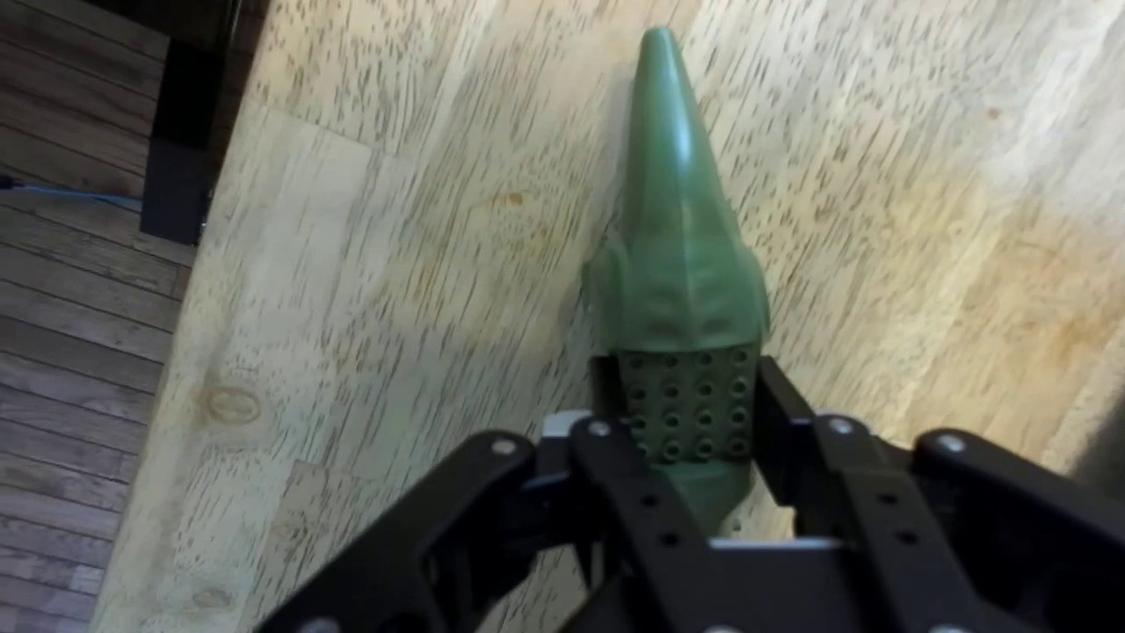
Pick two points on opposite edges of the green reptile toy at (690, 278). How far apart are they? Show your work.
Actual span: about 4.1 cm
Edge pixels: (593, 314), (753, 256)
Apparent span = sqrt((753 - 593)^2 + (314 - 256)^2) = 170 px
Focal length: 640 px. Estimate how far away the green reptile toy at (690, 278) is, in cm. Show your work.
Depth = focal length * actual span / apparent span = 640 * 4.1 / 170 = 15.4 cm
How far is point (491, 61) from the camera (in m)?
0.181
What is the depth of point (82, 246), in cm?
100.8
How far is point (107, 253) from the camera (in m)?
1.017
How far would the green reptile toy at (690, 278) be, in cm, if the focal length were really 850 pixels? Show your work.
Depth = focal length * actual span / apparent span = 850 * 4.1 / 170 = 20.5 cm
